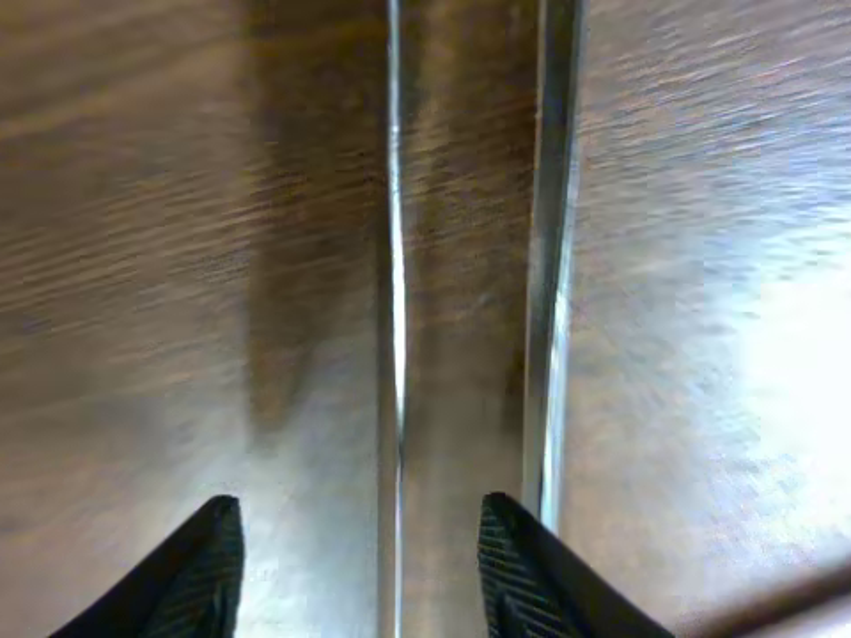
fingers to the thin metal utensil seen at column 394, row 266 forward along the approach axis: 0.4 inches.
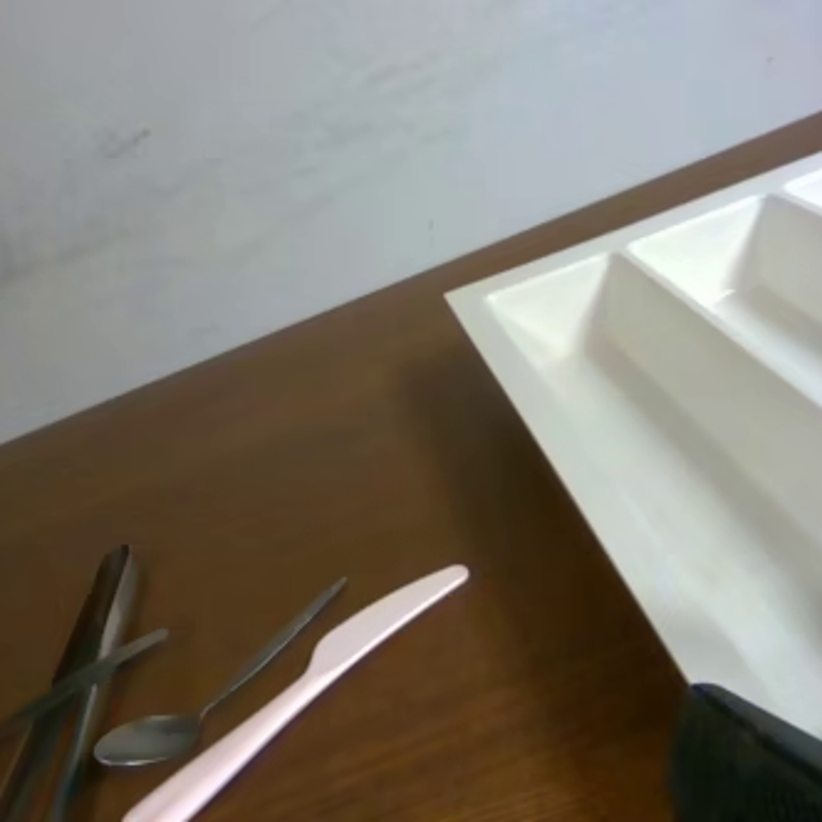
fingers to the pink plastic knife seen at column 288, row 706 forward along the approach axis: 6.6 inches.
